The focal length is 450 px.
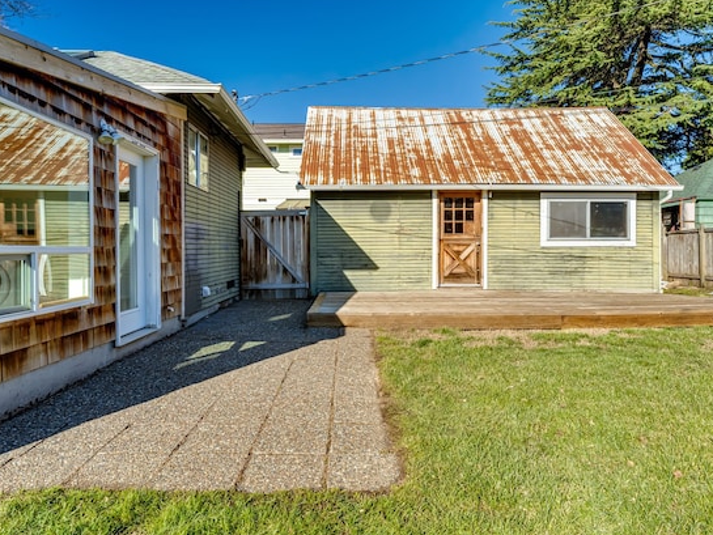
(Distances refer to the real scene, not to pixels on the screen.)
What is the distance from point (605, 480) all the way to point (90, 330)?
416 cm

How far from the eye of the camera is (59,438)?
2787 mm

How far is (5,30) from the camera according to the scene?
302 cm

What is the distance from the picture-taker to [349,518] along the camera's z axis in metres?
1.95

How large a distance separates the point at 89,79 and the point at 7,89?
100 centimetres

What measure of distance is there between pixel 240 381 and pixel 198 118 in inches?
180

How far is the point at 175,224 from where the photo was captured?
5997mm

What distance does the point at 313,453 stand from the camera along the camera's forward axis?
2.59 metres

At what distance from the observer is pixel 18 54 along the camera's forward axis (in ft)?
10.4

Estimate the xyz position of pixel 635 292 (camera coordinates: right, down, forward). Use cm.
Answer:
(550, 49, 891)

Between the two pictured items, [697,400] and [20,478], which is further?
[697,400]

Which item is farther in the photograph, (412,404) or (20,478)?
(412,404)

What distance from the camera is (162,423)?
305cm

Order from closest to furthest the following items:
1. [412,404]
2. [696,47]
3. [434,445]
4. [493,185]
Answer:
[434,445] < [412,404] < [493,185] < [696,47]

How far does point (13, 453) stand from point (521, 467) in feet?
9.31

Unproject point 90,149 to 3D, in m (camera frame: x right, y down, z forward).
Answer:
(-2.44, -1.08, 4.13)

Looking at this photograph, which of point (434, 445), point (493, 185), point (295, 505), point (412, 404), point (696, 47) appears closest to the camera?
point (295, 505)

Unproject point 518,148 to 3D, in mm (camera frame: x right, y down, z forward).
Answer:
(3609, -2649, 10031)

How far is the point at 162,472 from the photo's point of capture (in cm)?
236

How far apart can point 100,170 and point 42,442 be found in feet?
8.53

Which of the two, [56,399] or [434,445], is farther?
[56,399]

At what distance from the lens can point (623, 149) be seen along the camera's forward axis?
32.6 feet

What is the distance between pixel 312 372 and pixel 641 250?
785cm
